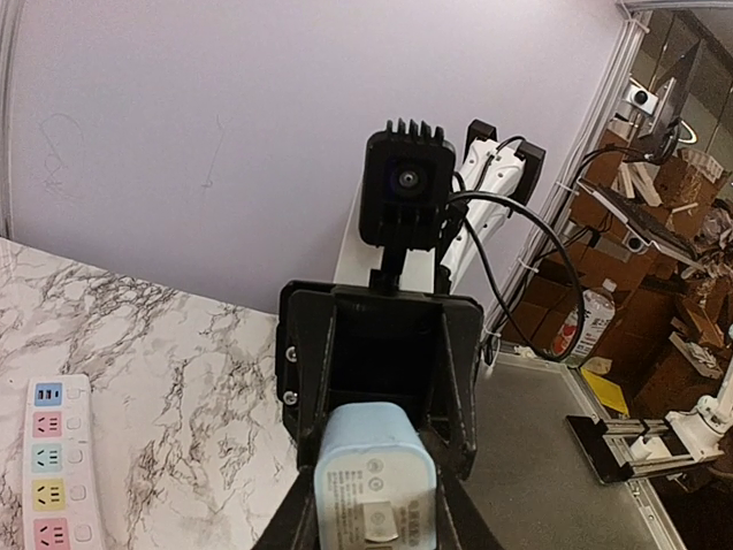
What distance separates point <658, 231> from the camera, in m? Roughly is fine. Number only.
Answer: 0.54
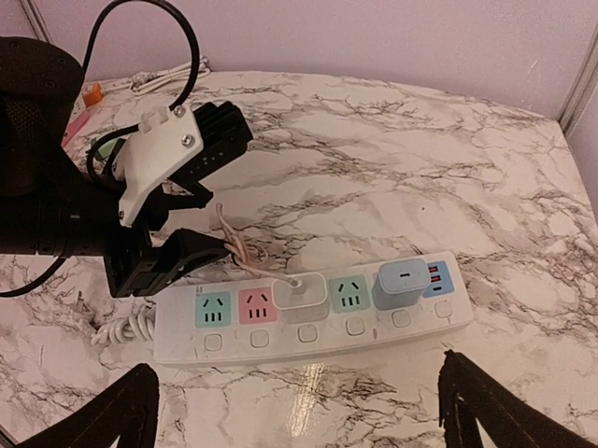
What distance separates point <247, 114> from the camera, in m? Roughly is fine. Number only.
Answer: 0.50
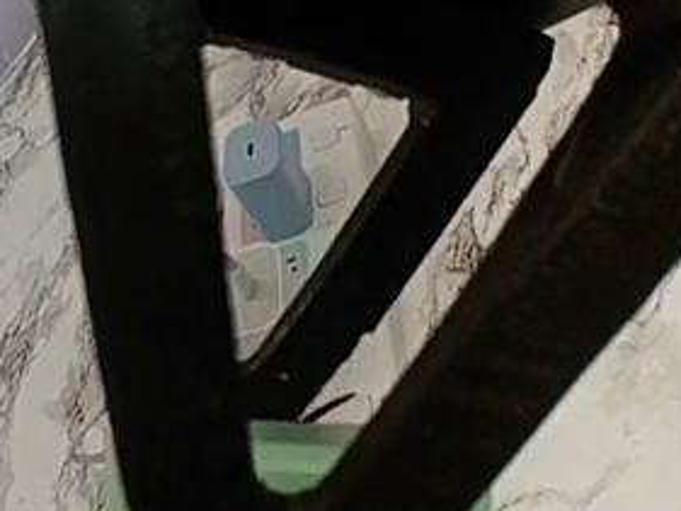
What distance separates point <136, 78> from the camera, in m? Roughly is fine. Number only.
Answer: 0.05
